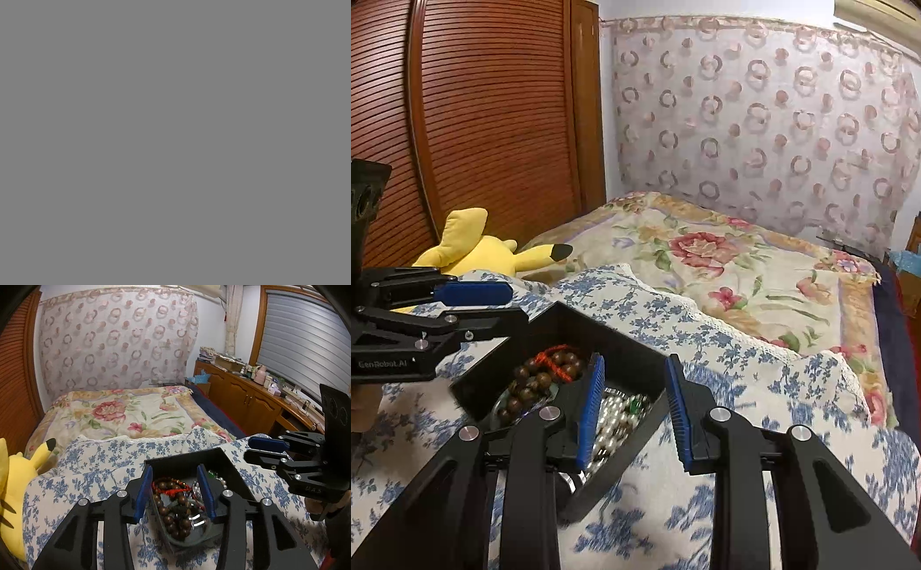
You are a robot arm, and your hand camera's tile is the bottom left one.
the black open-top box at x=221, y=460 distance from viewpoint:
214 mm.
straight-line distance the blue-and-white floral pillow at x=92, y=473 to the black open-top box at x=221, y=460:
228 mm.
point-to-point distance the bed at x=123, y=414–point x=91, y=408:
303 mm.
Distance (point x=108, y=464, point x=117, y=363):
1581 mm.
